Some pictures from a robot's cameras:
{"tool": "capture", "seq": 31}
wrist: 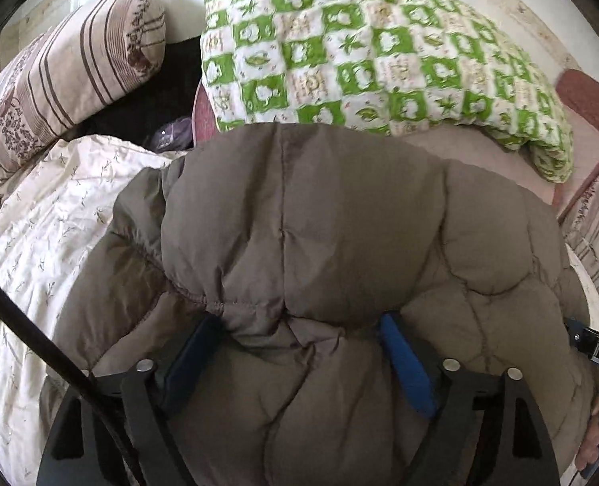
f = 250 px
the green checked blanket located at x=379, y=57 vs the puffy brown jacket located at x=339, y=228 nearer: puffy brown jacket
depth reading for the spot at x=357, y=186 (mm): 96
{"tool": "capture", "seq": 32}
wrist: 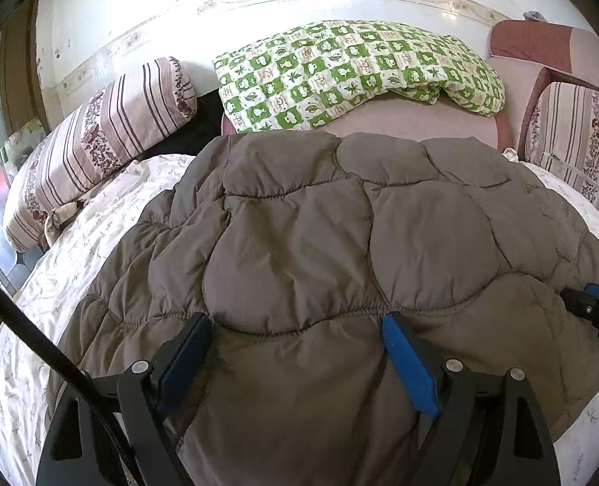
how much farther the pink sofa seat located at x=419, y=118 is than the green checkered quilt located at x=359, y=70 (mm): 89
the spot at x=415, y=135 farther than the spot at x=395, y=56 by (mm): 124
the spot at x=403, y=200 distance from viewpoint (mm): 145
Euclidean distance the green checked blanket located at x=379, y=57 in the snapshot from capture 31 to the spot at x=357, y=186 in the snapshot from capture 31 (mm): 191
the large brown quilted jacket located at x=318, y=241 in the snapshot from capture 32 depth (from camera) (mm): 131
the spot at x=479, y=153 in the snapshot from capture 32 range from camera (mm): 191
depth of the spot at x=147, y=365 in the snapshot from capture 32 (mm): 64
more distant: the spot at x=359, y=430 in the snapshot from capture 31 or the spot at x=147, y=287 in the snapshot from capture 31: spot at x=147, y=287 in the snapshot from capture 31
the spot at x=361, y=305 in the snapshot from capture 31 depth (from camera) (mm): 102
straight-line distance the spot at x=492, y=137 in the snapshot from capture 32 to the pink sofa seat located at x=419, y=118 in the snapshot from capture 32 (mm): 240
